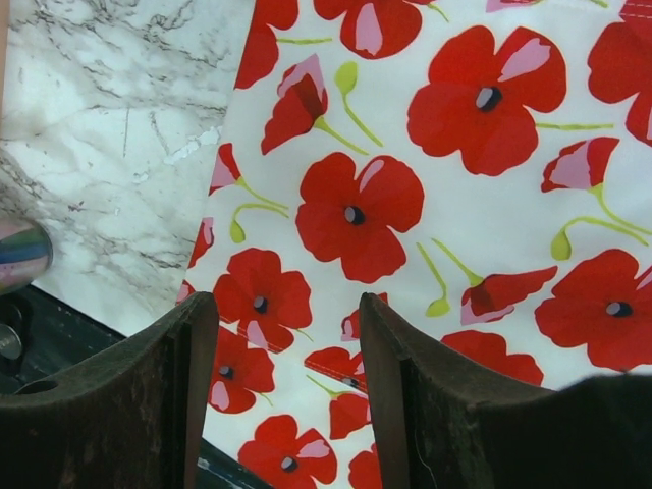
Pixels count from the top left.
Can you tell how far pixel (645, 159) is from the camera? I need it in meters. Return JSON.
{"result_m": 0.182}
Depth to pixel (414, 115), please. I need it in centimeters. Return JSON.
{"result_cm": 20.3}
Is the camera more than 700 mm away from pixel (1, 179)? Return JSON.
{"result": false}
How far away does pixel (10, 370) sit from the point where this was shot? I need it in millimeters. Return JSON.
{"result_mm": 337}
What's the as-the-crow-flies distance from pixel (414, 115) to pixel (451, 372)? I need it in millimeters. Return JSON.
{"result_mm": 147}
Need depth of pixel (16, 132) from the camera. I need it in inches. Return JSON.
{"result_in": 10.9}
